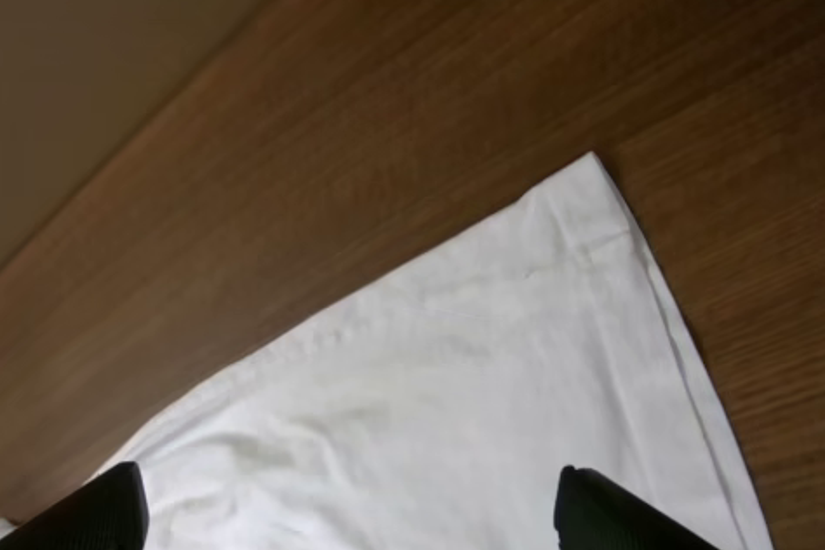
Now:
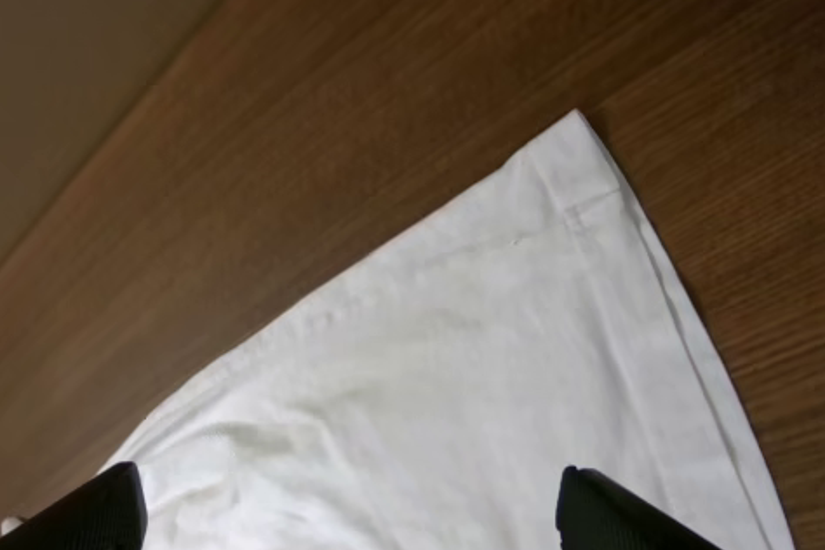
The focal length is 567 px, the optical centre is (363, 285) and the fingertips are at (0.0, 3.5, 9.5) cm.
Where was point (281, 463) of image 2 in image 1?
[280, 477]
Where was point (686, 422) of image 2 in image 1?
[684, 460]
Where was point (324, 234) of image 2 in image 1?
[338, 253]
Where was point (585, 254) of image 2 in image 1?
[593, 292]
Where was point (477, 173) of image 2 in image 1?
[492, 206]
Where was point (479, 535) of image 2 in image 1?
out of view
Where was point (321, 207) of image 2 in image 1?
[336, 228]
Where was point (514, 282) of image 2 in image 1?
[522, 314]
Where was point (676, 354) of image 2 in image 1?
[677, 394]
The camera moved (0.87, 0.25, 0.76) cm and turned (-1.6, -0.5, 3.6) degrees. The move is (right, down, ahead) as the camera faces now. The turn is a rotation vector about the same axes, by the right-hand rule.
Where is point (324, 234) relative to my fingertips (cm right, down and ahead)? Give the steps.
In image 1: (338, 253)
Lens distortion: small
Without the rotation = (338, 253) rotated by (1.6, 0.5, -3.6) degrees = (340, 239)
Parallax in x = 340 - 324 = 16 px
Pixels from centre = 340 - 363 = -23 px
Depth = (focal length * move right - pixels from centre * move ahead) / parallax = (567 * 0.87 - (-23) * 0.76) / 16 = (493.29 - (-17.48)) / 16 = 510.77 / 16 = 31.9 cm
Right of the camera = (x - centre x) * depth / focal length = (324 - 363) * 31.9 / 567 = -2.2 cm
Down from the camera = (y - centre y) * depth / focal length = (234 - 285) * 31.9 / 567 = -2.9 cm
Offset = (right, down, depth) - fingertips = (-2.2, -2.9, 31.9) - (0.0, 3.5, 9.5) = (-2.2, -6.4, 22.4) cm
Between the fingers? no
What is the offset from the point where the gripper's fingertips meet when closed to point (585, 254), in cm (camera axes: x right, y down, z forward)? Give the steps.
In image 1: (593, 292)
Lens distortion: small
Without the rotation = (593, 292) rotated by (1.6, 0.5, -3.6) degrees = (598, 262)
Parallax in x = 598 - 585 = 13 px
Pixels from centre = 598 - 363 = 235 px
Depth = (focal length * move right - pixels from centre * move ahead) / parallax = (567 * 0.87 - 235 * 0.76) / 13 = (493.29 - 178.6) / 13 = 314.69 / 13 = 24.2 cm
Right of the camera = (x - centre x) * depth / focal length = (585 - 363) * 24.2 / 567 = 9.5 cm
Down from the camera = (y - centre y) * depth / focal length = (254 - 285) * 24.2 / 567 = -1.3 cm
Offset = (right, down, depth) - fingertips = (9.5, -1.3, 24.2) - (0.0, 3.5, 9.5) = (9.5, -4.8, 14.7) cm
Between the fingers? no
